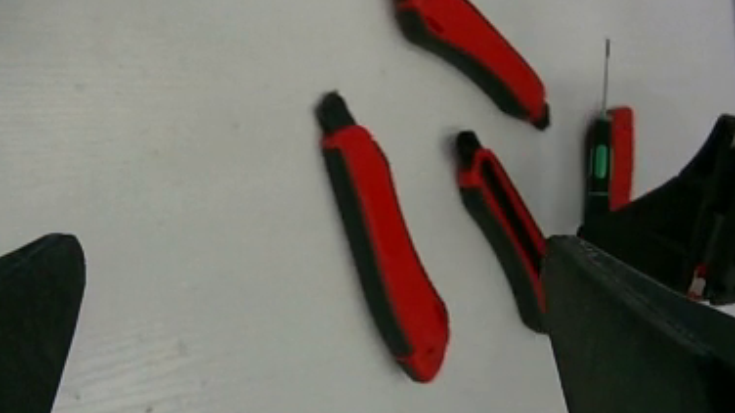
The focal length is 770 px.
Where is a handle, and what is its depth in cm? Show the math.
Location: (436, 14)
Endpoints: (458, 69), (492, 24)
Apparent size = √((492 − 458)² + (69 − 24)²) = 56 px
True size ≈ 3.4 cm
Depth = focal length × true size / apparent size = 770 × 3.4 / 56 = 46.8 cm
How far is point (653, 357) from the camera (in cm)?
9.7
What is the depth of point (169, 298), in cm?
33.7
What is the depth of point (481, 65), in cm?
45.1
